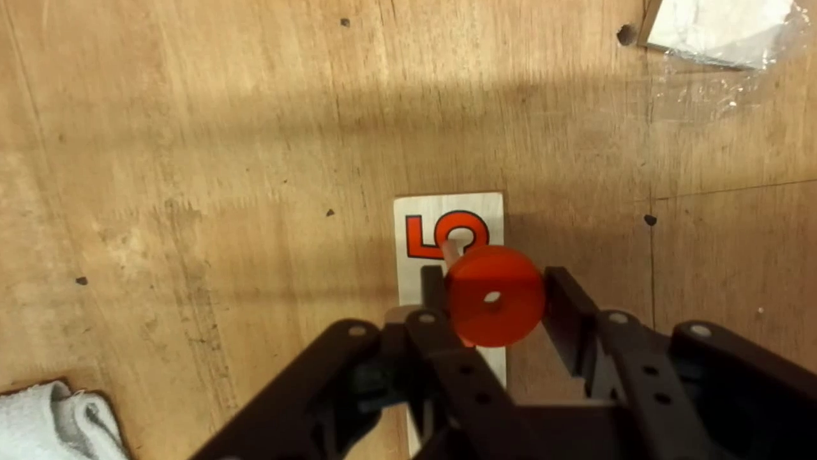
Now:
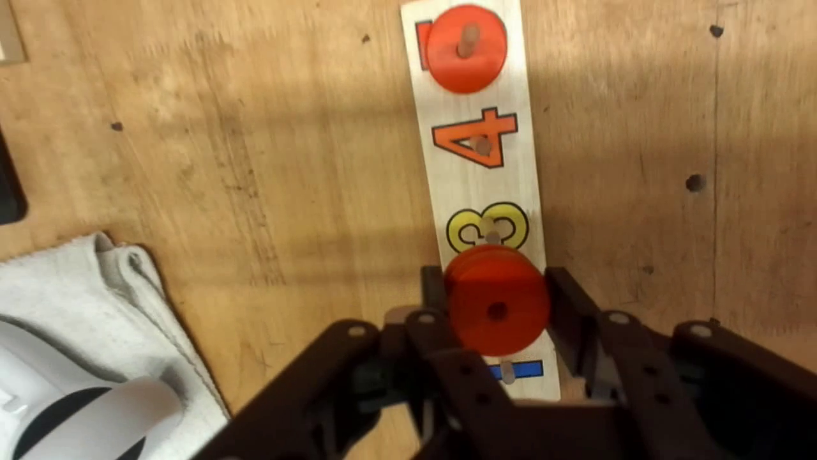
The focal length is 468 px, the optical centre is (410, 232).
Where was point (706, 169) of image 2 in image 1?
hidden
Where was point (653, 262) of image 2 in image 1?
hidden
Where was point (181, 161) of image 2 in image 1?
[145, 314]
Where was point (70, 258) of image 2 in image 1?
[24, 410]
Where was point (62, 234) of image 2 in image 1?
[17, 379]
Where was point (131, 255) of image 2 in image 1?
[89, 406]
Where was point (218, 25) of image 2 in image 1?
[188, 195]
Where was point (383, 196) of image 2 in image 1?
hidden
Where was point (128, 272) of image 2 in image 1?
[84, 423]
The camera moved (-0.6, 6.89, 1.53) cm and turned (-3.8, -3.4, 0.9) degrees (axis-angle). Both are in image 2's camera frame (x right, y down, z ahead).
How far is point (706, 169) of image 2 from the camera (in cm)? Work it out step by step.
In image 1: hidden, so can't triangulate
Depth by eye: about 23.1 cm
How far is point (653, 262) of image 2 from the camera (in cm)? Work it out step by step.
In image 1: hidden, so can't triangulate
Depth by eye: about 24.6 cm
